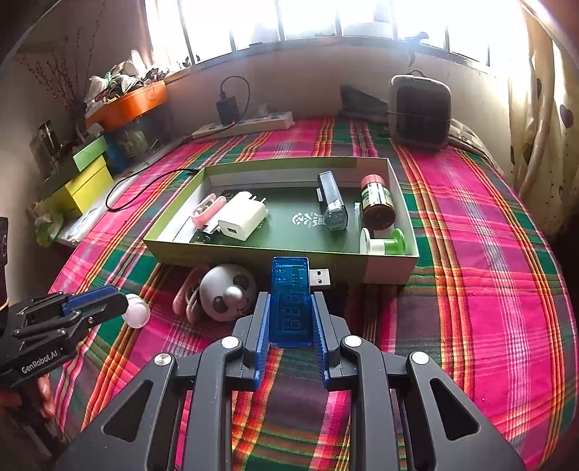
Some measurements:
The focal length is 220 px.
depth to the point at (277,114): 47.0 cm
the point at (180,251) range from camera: 18.1 cm
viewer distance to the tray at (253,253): 16.1 cm
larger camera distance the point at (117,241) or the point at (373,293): the point at (117,241)
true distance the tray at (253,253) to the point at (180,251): 7.3 cm
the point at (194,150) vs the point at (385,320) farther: the point at (194,150)
